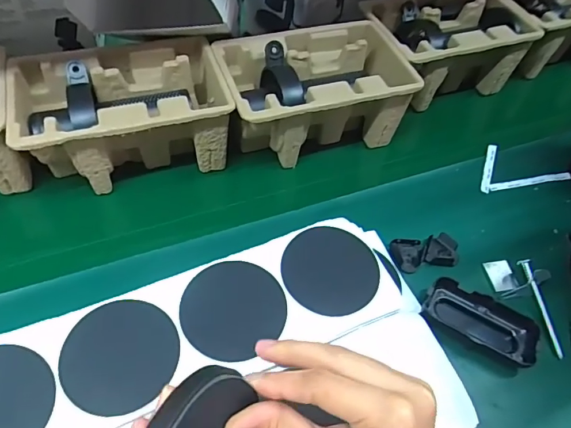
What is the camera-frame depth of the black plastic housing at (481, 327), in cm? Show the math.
Opposite edges: (427, 294), (536, 349)
Actual size across the line of sight ≈ 12.2 cm
Size in the image = √((536 - 427)² + (349 - 294)²) = 122 px
Focal length ≈ 440 px
Distance = focal length · actual size / size in the image = 440 · 12.2 / 122 = 44.0 cm
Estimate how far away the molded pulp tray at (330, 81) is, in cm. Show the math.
Opposite edges: (238, 122), (422, 78)
Actual size across the line of sight ≈ 24.2 cm
Size in the image = √((422 - 238)² + (122 - 78)²) = 189 px
Distance = focal length · actual size / size in the image = 440 · 24.2 / 189 = 56.3 cm
